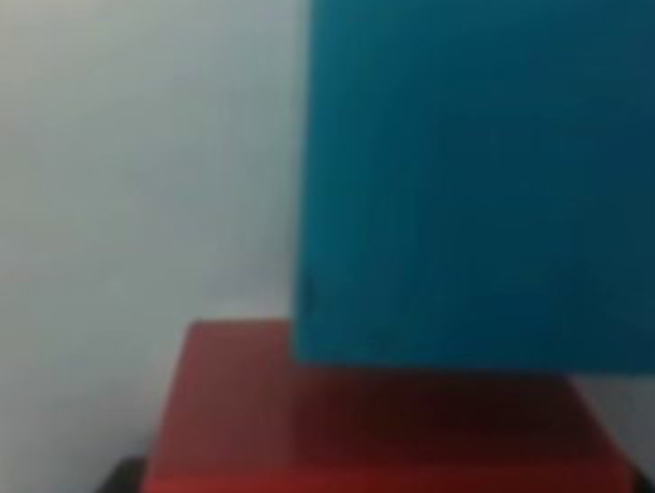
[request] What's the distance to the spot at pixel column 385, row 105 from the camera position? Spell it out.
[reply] Three inches.
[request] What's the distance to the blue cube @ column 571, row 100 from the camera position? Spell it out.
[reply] Three inches.
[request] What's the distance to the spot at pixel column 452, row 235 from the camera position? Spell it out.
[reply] Three inches.
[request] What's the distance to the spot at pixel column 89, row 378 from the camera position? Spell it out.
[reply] Five inches.
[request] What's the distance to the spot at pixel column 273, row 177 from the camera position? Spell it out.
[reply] Five inches.
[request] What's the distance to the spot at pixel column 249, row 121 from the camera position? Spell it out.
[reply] Five inches.
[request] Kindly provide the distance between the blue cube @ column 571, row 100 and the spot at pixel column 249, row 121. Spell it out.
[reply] Two inches.
